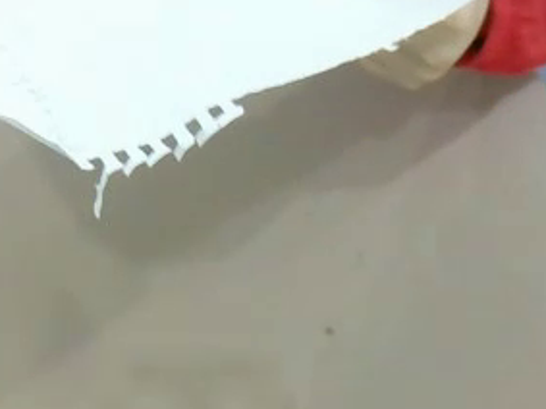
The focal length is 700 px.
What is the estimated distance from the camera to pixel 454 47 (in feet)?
1.178

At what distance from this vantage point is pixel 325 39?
250 millimetres

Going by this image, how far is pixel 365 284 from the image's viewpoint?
439 mm

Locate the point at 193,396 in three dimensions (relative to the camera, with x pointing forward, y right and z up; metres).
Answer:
(0.404, -0.047, -0.114)

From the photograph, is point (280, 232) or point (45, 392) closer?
point (45, 392)

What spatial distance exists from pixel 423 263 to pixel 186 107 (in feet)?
0.909

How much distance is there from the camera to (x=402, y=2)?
11.30 inches

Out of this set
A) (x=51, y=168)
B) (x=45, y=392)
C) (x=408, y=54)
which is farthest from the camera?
(x=51, y=168)

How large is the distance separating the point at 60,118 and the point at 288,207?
0.260 m

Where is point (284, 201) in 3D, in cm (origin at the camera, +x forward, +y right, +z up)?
(44.9, 0.8, 0.2)

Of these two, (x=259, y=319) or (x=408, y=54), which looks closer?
(x=408, y=54)

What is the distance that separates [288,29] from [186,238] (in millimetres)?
210

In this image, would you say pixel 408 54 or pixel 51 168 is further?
pixel 51 168

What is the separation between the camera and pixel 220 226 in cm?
43.8

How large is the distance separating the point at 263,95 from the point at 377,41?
0.730 feet

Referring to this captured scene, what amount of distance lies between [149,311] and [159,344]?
0.021 meters

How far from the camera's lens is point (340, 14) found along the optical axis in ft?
0.882

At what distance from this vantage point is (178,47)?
23.1 centimetres

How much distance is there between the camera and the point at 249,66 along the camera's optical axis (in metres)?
0.228

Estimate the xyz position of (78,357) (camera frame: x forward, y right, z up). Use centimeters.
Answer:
(40.2, -11.7, -9.1)

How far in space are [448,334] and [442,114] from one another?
15.4 cm

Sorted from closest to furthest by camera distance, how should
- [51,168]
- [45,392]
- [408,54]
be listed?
[408,54] < [45,392] < [51,168]

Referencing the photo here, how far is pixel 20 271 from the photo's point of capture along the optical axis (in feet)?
1.358
